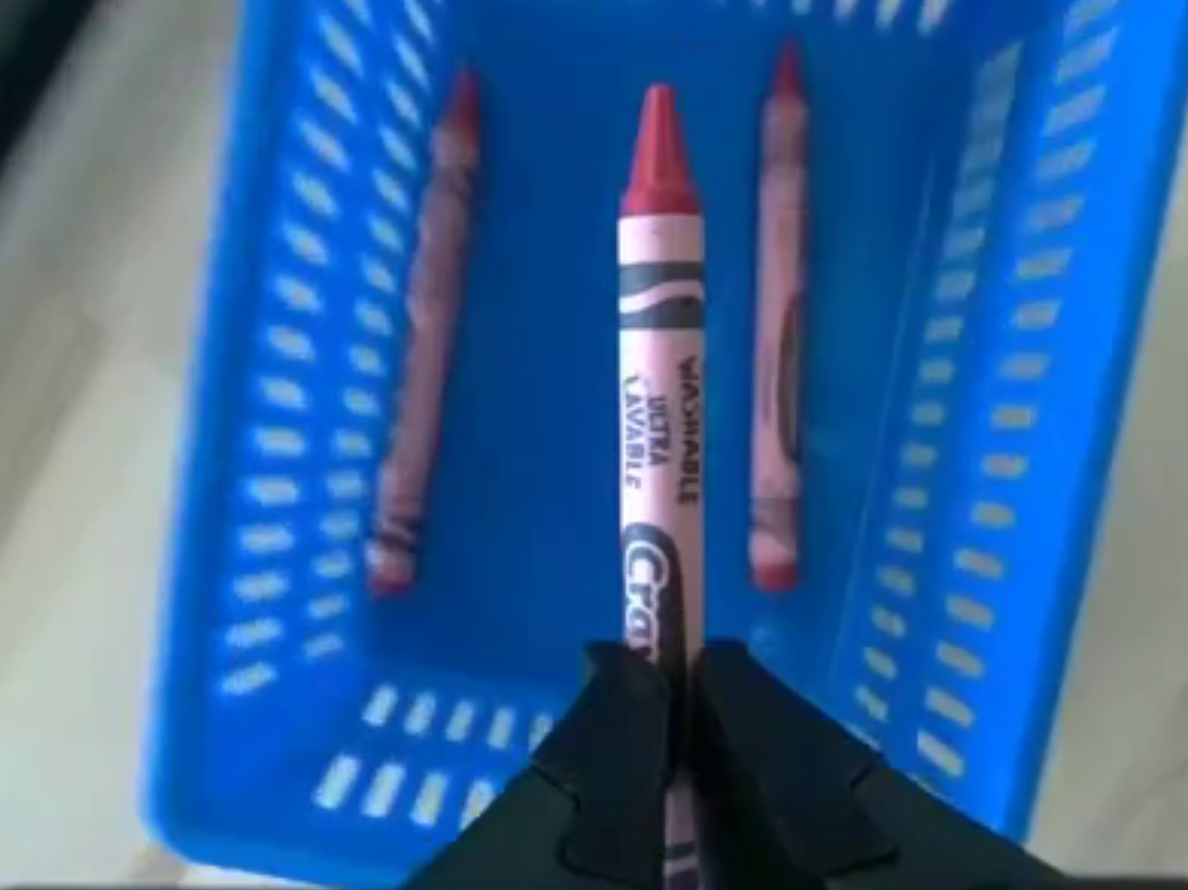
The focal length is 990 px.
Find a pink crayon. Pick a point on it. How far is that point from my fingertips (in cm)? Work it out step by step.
Where the fingertips would meet: pixel (675, 693), depth ≈ 11.0 cm
Pink crayon: pixel (460, 144), depth ≈ 16.6 cm
Ahead = object depth − fingertip depth = 16.6 − 11.0 = 5.6 cm
Right of the fingertips ≈ -3.1 cm
Down from the fingertips ≈ -8.3 cm
Straight-line distance = √(ahead² + right² + down²) = √(5.6² + (-3.1)² + (-8.3)²) = 10.5 cm
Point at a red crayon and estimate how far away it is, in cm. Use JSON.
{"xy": [660, 226], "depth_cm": 9.3}
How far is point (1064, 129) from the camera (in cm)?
13.1
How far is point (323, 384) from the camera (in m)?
0.148
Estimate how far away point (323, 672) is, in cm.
16.1
